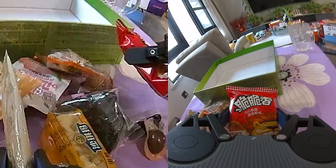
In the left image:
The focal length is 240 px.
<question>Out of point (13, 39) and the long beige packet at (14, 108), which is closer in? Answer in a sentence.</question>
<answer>Between point (13, 39) and the long beige packet at (14, 108), the one closer to the camera is the long beige packet at (14, 108).</answer>
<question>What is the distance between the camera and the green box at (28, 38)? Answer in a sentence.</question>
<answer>Looking through the camera, the green box at (28, 38) is about 28.7 centimetres away.</answer>
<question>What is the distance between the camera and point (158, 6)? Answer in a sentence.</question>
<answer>From the lens, point (158, 6) is about 267.0 centimetres away.</answer>
